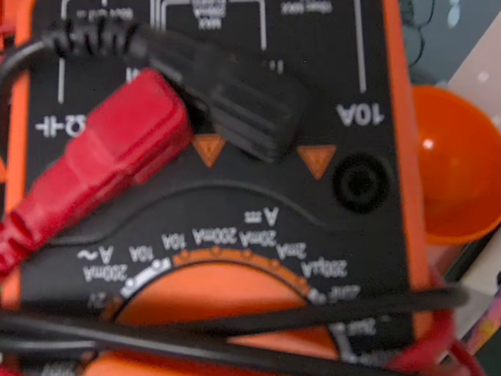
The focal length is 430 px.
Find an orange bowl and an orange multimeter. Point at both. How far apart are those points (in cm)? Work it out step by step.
Orange bowl: pixel (465, 160), depth ≈ 33.2 cm
Orange multimeter: pixel (239, 235), depth ≈ 7.3 cm
Gap in the image plane ≈ 19.2 cm
Depth gap = 33.2 − 7.3 = 25.9 cm
Distance = √(gap in the image plane² + depth gap²) = √(19.2² + 25.9²) = 32.2 cm
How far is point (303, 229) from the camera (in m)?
0.073
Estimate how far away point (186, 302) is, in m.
0.071
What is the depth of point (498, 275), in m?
0.330
